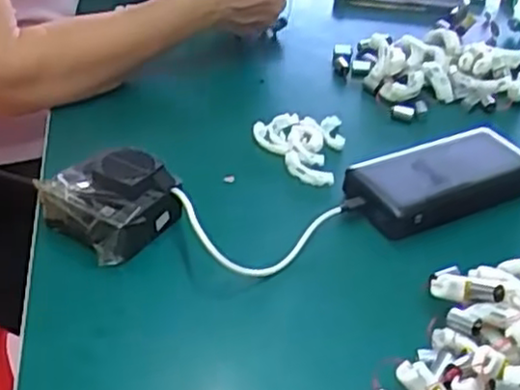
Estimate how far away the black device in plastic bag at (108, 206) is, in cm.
51.9
